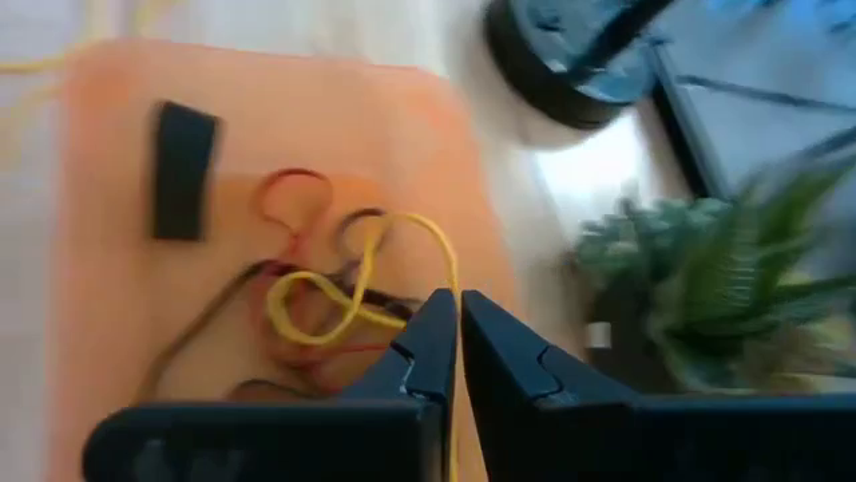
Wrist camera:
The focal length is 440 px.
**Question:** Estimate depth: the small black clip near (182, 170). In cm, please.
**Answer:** 15

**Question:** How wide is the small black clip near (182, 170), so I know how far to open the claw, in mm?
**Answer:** 18

